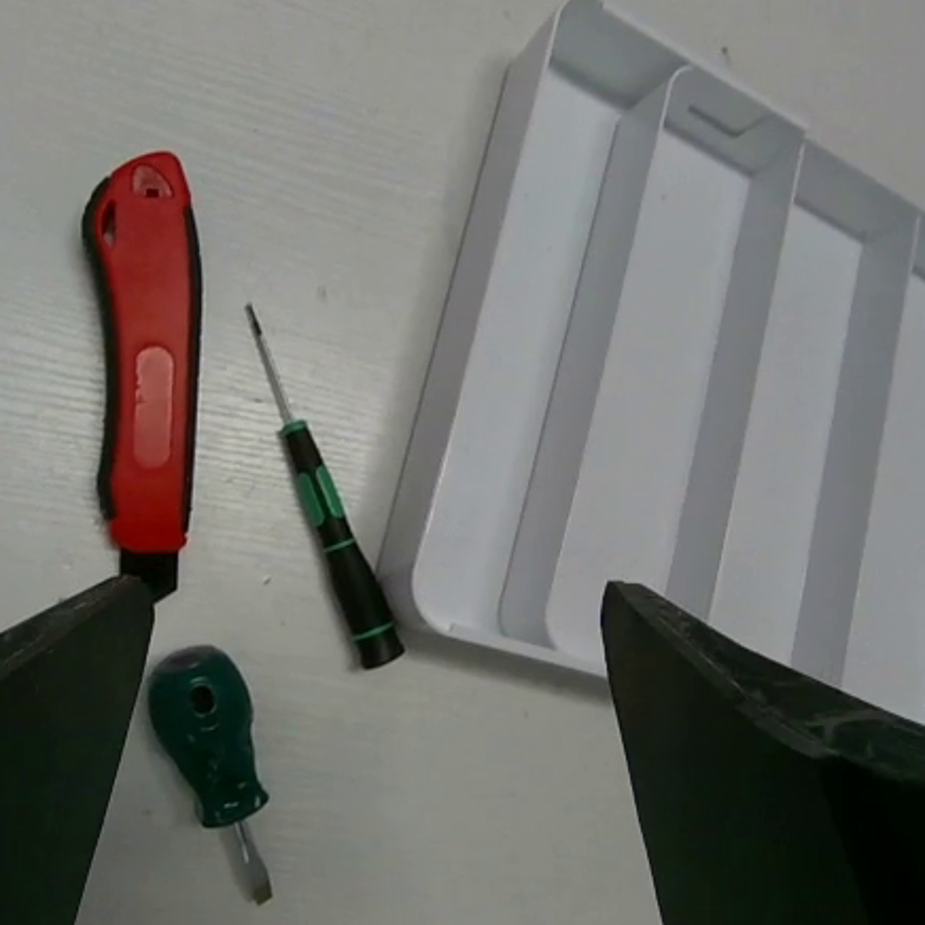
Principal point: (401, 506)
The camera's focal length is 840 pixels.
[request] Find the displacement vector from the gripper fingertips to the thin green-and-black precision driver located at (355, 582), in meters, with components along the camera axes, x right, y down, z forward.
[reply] (-0.012, 0.012, 0.165)
